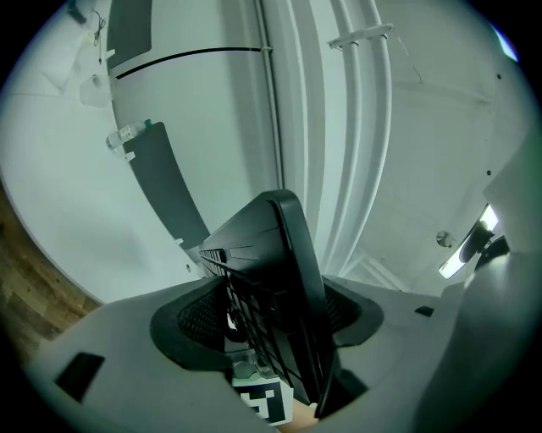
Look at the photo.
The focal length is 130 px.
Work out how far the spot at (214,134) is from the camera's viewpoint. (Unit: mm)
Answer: The image puts the spot at (214,134) at a depth of 841 mm.
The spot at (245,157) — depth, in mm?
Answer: The spot at (245,157) has a depth from the camera of 1048 mm.
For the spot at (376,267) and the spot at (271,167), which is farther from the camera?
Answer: Comparing the spot at (376,267) with the spot at (271,167), the object at greater depth is the spot at (376,267).
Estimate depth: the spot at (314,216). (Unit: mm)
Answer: The distance between the lens and the spot at (314,216) is 1397 mm.
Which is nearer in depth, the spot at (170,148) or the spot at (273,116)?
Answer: In the comparison between the spot at (170,148) and the spot at (273,116), the closer to the camera is the spot at (170,148).
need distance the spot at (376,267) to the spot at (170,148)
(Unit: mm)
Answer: distance from the spot at (376,267) to the spot at (170,148) is roughly 2945 mm
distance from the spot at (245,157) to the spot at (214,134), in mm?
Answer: The spot at (214,134) lies at a distance from the spot at (245,157) of about 318 mm.
